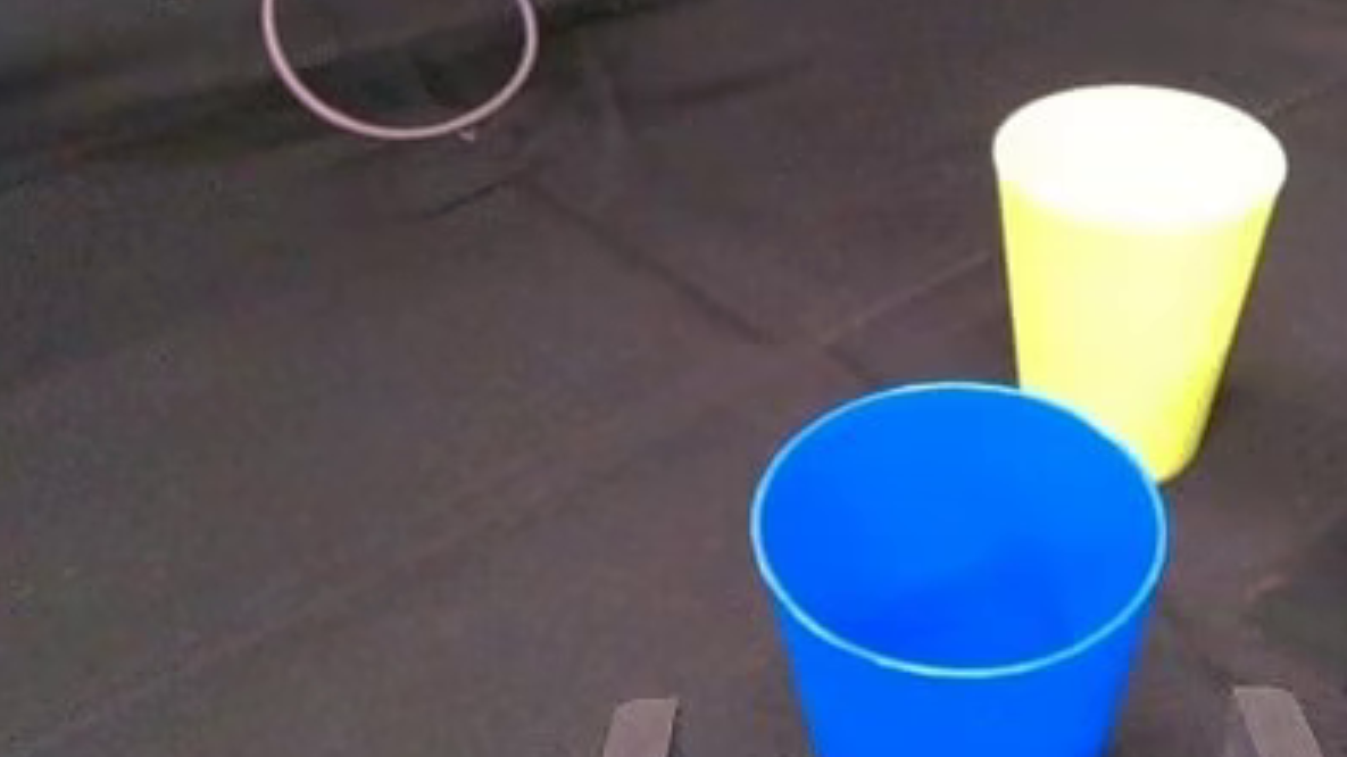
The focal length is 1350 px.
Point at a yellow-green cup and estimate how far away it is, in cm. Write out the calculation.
Position in the image: (1140, 189)
Endpoints: (1004, 231), (1242, 306)
Span in the image = √((1242 − 1004)² + (306 − 231)²) = 250 px
Actual span ≈ 5.5 cm
Distance = focal length × actual span ÷ span in the image = 1350 × 5.5 ÷ 250 = 29.7 cm
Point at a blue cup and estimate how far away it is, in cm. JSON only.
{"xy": [959, 543], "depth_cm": 24.9}
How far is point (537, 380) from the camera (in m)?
0.37
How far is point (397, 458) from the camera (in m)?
0.34
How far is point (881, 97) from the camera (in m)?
0.51
